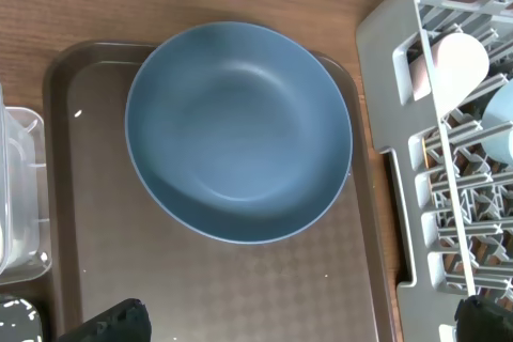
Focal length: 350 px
Please say if the dark-blue plate at 239,128 is on the left or right of the tool. Answer: left
How far forward until the jaws are level with the dark-blue plate at 239,128? Don't use digits. Answer: twenty-seven centimetres
